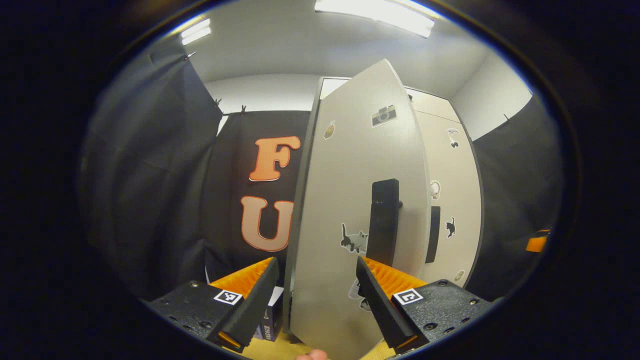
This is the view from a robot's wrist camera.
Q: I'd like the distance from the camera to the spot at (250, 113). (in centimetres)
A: about 98.8 cm
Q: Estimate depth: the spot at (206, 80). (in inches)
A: about 71.2 in
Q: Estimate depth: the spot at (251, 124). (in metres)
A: about 0.945 m
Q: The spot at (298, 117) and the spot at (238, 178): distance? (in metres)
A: about 0.585 m
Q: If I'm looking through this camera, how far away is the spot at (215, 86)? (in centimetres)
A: about 178.7 cm
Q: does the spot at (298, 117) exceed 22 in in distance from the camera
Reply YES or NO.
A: YES
